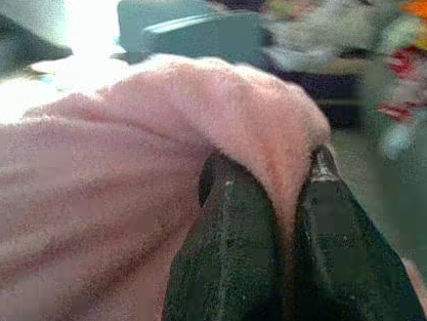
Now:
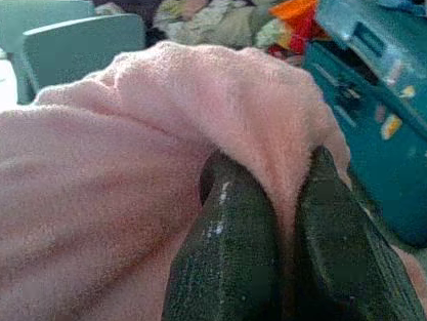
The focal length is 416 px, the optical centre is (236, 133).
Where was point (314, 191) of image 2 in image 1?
on the gripper
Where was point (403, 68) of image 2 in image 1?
out of view
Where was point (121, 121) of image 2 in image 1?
moved
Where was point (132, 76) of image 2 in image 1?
moved
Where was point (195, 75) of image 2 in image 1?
moved
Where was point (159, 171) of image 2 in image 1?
moved
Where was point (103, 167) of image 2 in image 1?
moved
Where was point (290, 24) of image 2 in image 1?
out of view
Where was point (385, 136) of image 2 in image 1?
out of view
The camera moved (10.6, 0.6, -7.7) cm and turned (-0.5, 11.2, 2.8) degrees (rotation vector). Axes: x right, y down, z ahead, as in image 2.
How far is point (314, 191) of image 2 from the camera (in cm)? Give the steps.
Same point in image 1: it moves with the camera, so can't triangulate
Depth by eye: about 7.0 cm
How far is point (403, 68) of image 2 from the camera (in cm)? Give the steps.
Same point in image 1: out of view, so can't triangulate
Depth by eye: about 62.4 cm
